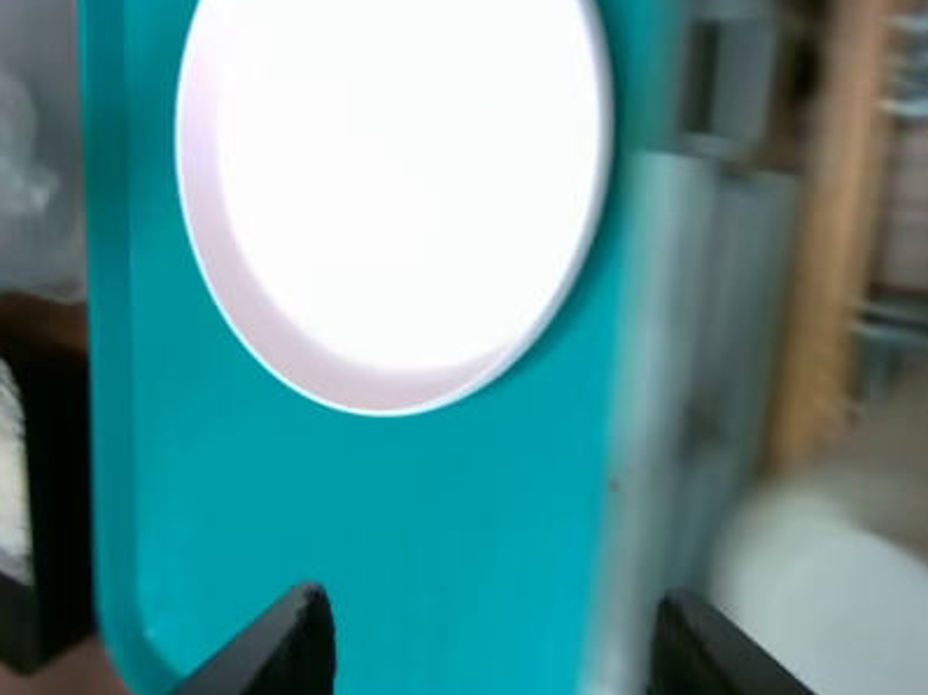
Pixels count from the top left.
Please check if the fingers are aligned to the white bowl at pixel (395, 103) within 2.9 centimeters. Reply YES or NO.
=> NO
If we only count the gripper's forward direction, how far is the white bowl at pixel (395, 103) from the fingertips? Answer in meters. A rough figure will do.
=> Something like 0.21 meters.
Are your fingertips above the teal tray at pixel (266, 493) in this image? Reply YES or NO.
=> NO.
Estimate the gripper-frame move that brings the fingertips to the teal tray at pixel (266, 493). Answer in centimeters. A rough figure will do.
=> Move 10 centimeters to the left, 13 centimeters down and 21 centimeters forward.
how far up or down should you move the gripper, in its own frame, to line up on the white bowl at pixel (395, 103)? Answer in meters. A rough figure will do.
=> You'd move 0.04 meters up.
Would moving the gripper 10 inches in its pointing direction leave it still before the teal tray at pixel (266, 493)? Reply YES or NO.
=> NO
